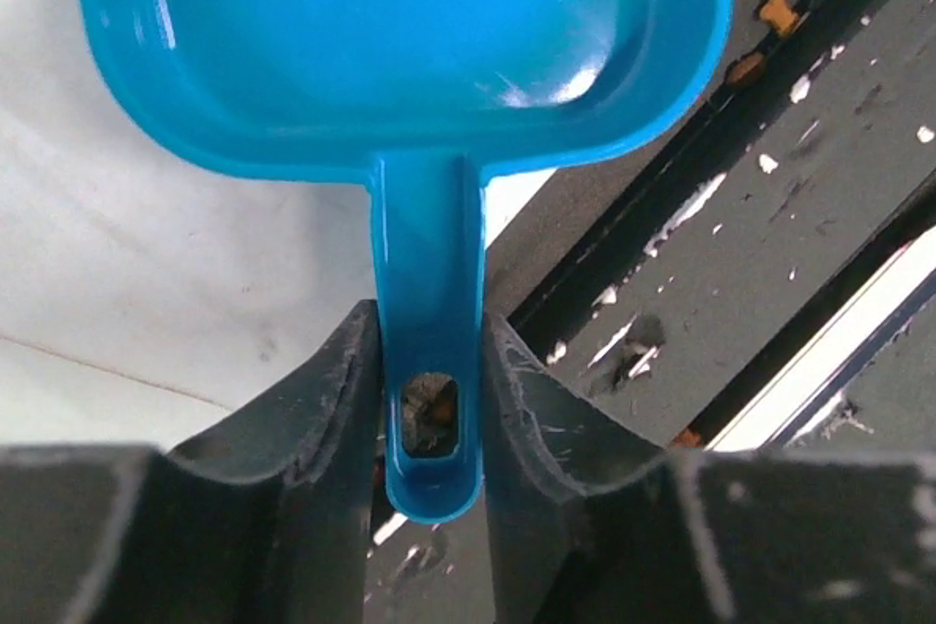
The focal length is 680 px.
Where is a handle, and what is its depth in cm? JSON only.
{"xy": [424, 183], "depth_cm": 12.9}
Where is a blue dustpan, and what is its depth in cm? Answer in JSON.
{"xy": [410, 32], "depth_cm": 14.0}
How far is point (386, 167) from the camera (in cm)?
12.8
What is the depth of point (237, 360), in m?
0.153
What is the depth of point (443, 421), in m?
0.142
